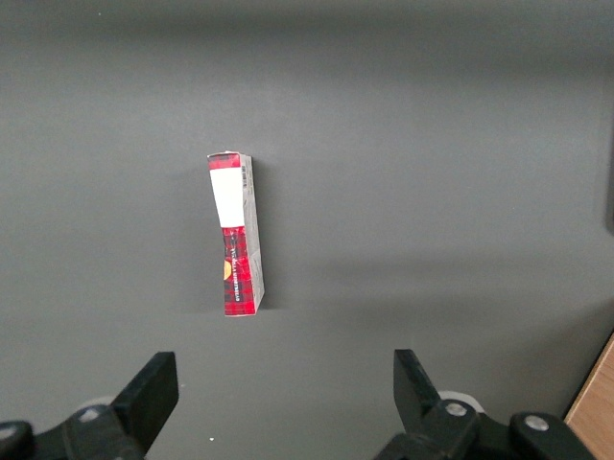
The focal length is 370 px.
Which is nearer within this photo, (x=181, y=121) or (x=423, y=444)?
(x=423, y=444)

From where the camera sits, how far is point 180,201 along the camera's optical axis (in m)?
0.537

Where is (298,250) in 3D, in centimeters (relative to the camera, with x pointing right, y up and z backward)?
(-1.6, -2.3, -55.0)

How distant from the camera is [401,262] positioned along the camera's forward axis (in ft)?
1.810

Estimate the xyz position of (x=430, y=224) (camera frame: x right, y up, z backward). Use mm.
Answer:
(176, 15, -541)

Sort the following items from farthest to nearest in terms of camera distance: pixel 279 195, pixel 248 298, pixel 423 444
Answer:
pixel 279 195 > pixel 248 298 > pixel 423 444

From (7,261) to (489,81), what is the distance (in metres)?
0.723

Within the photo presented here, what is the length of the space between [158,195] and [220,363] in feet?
0.896

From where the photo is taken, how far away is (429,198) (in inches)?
21.07

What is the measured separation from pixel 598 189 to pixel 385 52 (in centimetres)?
36.6

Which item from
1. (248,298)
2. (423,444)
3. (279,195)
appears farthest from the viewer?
(279,195)

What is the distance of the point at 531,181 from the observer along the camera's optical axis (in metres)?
0.532

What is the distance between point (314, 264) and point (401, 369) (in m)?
0.429

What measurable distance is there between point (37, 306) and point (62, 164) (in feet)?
0.725

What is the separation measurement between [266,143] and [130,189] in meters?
0.206

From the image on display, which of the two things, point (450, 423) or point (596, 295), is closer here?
point (450, 423)

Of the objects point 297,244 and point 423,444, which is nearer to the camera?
point 423,444

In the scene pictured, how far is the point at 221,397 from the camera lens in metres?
0.591

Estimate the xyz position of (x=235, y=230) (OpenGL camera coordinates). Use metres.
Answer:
(-0.093, 0.006, -0.468)

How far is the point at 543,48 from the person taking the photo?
501 mm

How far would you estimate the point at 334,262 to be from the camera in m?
0.553

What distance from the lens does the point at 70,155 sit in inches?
20.60

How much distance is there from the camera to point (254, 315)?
0.566 m
